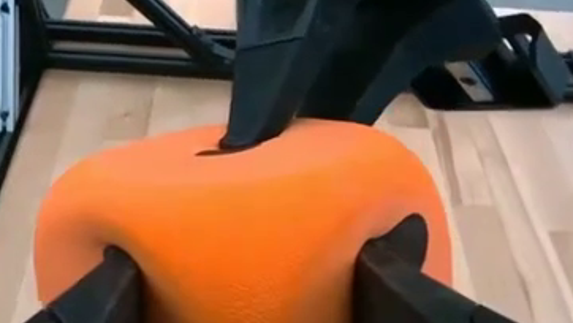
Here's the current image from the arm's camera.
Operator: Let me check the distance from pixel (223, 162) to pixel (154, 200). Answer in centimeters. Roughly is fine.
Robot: ~2 cm
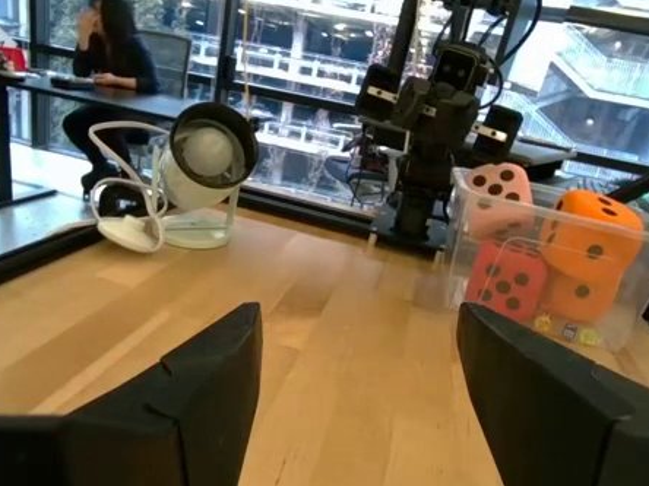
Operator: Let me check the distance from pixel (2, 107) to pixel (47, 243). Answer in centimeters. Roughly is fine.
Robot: ~221 cm
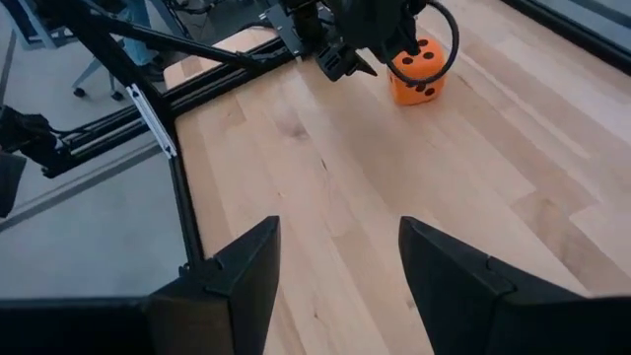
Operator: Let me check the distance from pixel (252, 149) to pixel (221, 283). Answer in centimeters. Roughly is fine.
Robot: ~54 cm
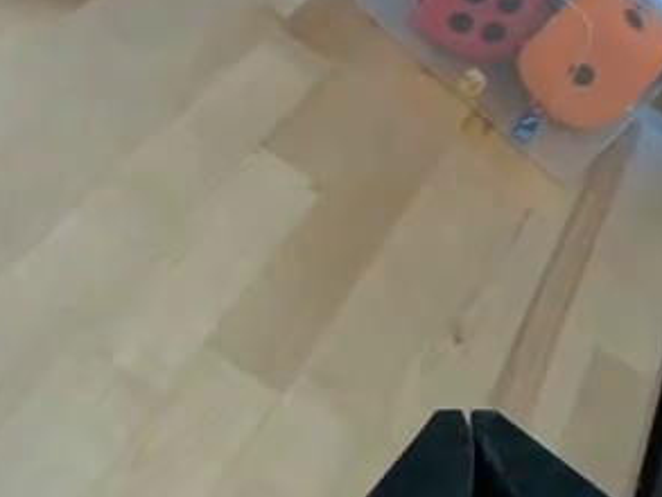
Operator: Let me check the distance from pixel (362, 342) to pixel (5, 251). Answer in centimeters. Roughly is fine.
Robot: ~18 cm
